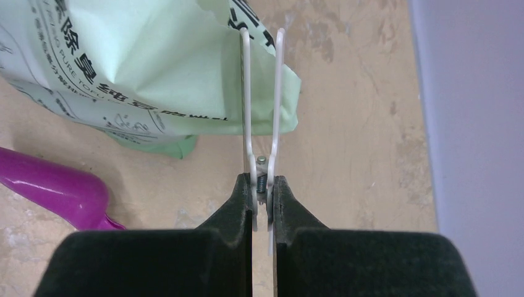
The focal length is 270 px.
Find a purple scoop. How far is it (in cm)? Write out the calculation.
Position in the image: (64, 189)
Edge pixels: (49, 210), (73, 169)
Size in the image = sqrt((73 - 49)**2 + (210 - 169)**2) = 48 px
True size ~ 4.1 cm
Distance = focal length * true size / size in the image = 270 * 4.1 / 48 = 23.1 cm
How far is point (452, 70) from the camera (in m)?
0.457
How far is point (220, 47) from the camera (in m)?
0.126
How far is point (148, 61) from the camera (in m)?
0.110
